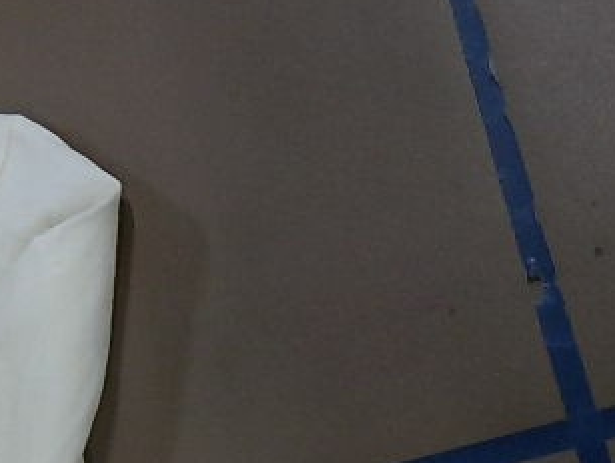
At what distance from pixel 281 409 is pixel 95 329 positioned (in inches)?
3.24

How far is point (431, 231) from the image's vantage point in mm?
335

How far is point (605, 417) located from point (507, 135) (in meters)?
0.11

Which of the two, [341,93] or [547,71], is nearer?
[547,71]

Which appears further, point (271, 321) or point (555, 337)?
point (271, 321)

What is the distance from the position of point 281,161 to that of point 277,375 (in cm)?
8.3

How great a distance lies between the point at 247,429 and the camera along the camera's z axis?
0.34 meters

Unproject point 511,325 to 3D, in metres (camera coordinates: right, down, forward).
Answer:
(0.071, 0.033, 0.316)

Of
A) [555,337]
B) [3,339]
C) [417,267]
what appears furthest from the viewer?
[3,339]

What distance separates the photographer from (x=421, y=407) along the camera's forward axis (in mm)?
320

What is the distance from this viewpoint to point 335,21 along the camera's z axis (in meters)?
0.37

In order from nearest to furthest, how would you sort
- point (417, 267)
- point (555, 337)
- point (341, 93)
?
1. point (555, 337)
2. point (417, 267)
3. point (341, 93)

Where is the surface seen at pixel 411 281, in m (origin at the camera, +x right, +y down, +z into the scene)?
(0.038, 0.018, 0.333)

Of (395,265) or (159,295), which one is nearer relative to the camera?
(395,265)

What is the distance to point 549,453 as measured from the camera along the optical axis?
0.987 feet

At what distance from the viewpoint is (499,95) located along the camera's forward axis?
0.34 metres

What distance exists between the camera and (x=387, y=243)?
0.34m

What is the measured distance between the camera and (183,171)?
379 millimetres

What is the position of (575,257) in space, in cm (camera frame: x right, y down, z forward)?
(9.2, 0.9, 31.4)

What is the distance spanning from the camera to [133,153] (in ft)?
1.28

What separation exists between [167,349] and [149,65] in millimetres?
120

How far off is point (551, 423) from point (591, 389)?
0.02 meters

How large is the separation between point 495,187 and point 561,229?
2.8cm
